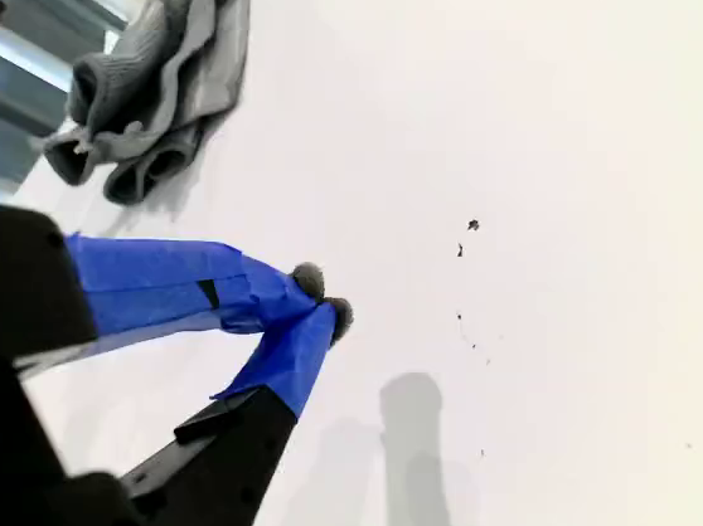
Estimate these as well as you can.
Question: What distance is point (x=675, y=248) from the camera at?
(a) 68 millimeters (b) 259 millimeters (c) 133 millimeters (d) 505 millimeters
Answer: c

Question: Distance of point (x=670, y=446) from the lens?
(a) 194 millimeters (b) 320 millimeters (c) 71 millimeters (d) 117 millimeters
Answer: d

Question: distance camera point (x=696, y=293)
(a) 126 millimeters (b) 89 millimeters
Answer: a

